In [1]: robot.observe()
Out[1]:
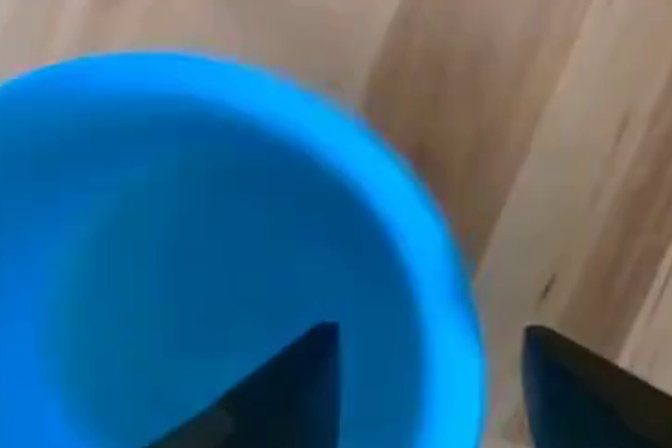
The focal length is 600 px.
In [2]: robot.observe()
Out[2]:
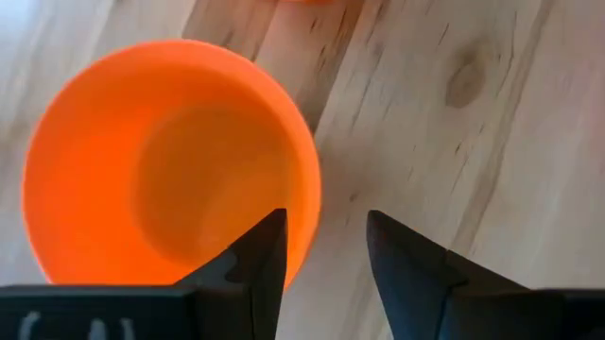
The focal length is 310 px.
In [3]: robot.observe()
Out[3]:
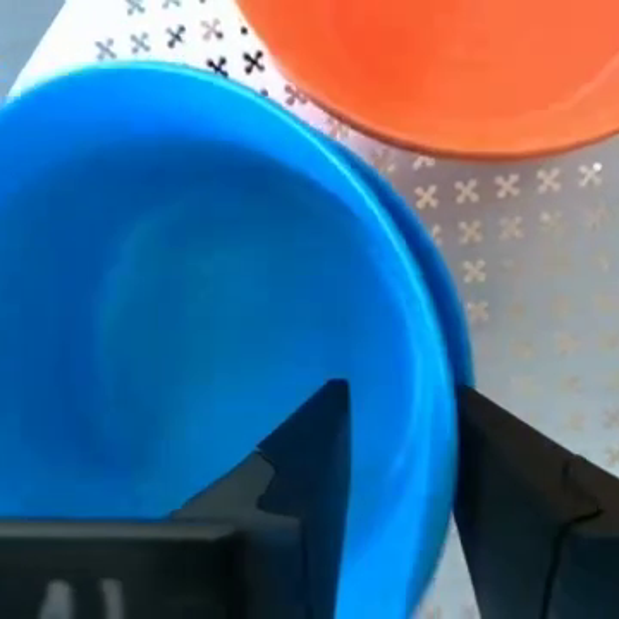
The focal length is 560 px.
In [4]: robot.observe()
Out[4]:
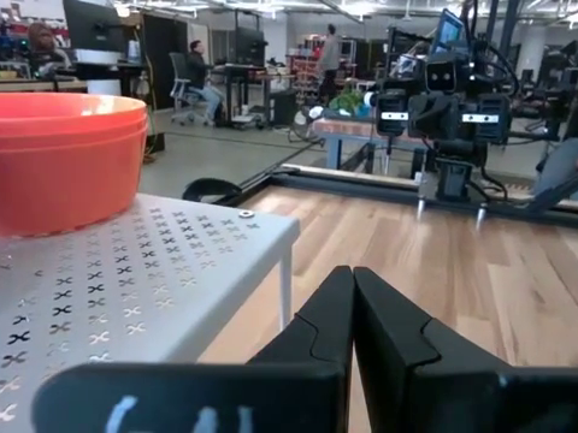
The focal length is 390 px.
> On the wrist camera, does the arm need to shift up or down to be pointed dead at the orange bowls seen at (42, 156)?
up
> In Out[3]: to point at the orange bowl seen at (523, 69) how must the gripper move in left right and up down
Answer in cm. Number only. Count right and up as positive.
+3.4, +6.6
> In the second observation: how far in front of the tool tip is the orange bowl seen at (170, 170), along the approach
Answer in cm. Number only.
5.6
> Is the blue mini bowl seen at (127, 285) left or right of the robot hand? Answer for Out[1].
left
